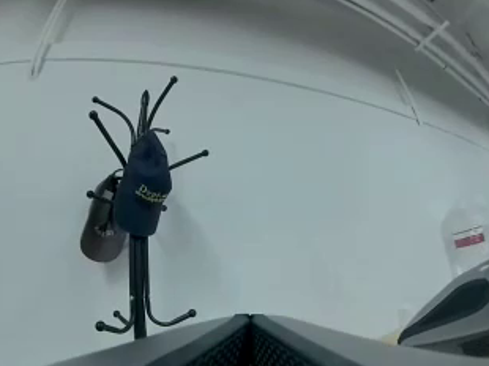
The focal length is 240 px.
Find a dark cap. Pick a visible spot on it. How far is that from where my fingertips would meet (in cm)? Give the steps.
Where the fingertips would meet: at (262, 311), depth ≈ 11.0 cm
Dark cap: at (145, 183), depth ≈ 52.0 cm
Ahead = object depth - fingertip depth = 52.0 - 11.0 = 41.0 cm
Right of the fingertips ≈ -23.9 cm
Down from the fingertips ≈ -9.7 cm
Straight-line distance = √(ahead² + right² + down²) = √(41.0² + (-23.9)² + (-9.7)²) = 48.4 cm
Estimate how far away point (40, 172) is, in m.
0.68
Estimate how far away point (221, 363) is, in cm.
8.5
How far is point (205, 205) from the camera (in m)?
0.85
